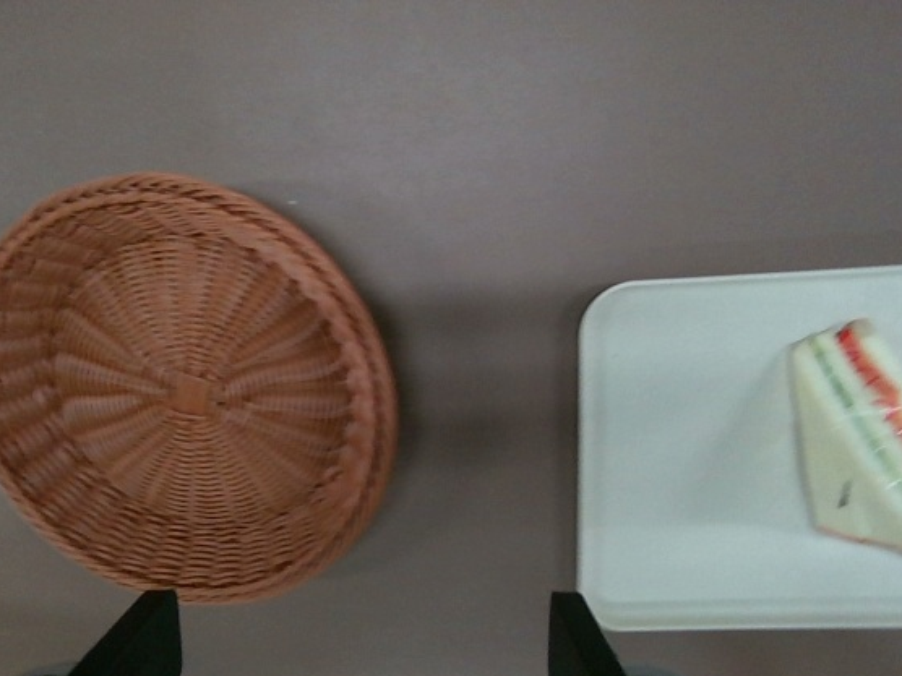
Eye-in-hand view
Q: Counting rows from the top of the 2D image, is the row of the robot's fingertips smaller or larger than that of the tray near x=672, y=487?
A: The row number is larger for the robot's fingertips.
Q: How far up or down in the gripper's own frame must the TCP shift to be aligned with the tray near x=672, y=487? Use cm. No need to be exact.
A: You'd move 6 centimetres down.
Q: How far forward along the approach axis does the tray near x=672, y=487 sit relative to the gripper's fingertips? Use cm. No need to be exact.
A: Roughly 28 centimetres.
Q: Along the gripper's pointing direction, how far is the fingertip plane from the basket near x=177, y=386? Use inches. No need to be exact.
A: The basket near x=177, y=386 is 11 inches ahead.
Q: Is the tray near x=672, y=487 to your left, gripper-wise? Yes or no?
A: No.
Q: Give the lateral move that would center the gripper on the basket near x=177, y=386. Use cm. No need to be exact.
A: Maybe 16 centimetres to the left.
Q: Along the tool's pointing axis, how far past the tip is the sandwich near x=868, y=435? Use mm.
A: Approx. 217 millimetres.
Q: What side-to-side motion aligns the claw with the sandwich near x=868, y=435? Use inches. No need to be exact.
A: Around 11 inches to the right.
